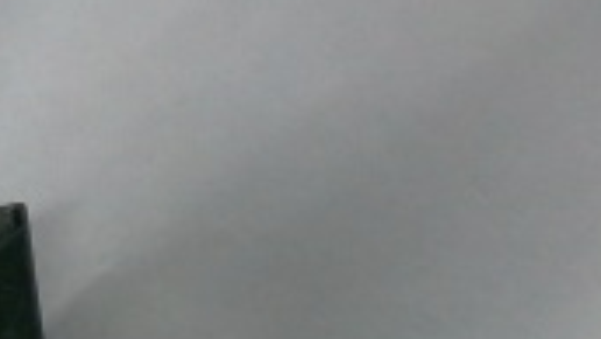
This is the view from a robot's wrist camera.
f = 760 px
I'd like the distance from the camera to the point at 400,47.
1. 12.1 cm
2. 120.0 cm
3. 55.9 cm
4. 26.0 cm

1.

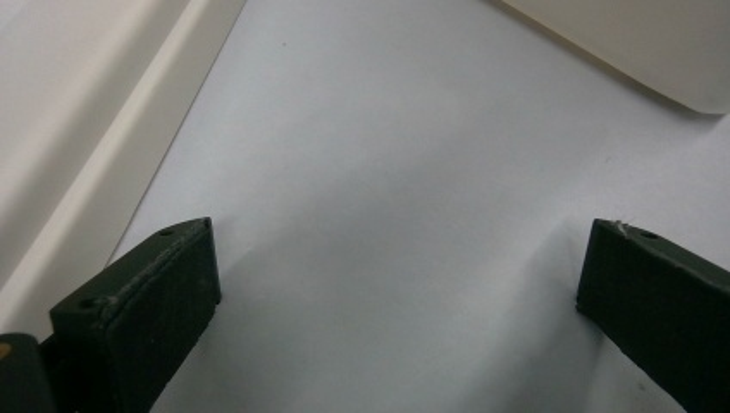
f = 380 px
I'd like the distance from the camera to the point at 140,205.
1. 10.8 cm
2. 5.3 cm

1.

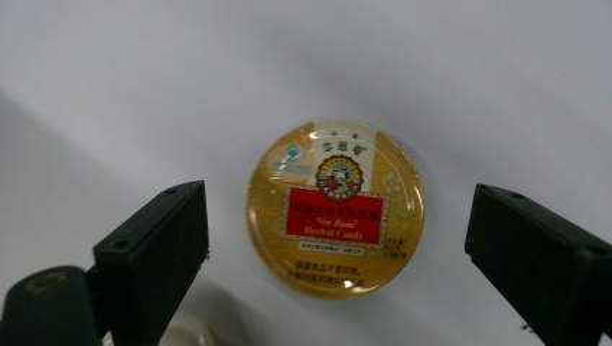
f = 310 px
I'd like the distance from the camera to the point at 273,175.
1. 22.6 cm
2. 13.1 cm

2.

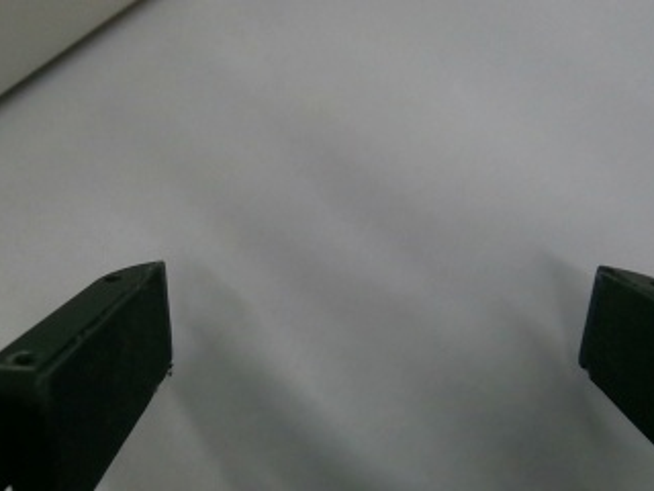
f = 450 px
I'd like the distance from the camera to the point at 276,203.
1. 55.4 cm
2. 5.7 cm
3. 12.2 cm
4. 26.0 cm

3.

